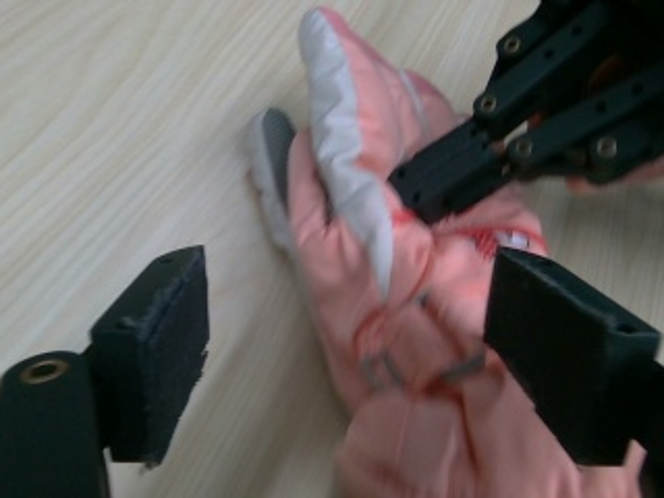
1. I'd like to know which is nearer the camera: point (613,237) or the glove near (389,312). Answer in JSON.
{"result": "glove near (389,312)"}
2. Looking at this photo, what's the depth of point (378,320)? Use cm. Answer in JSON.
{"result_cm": 14.3}
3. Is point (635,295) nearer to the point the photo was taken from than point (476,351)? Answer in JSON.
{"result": false}
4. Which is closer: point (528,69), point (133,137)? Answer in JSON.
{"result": "point (528,69)"}
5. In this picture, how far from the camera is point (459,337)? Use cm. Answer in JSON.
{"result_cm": 13.1}
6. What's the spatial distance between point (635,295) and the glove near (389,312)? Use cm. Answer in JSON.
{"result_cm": 17.4}
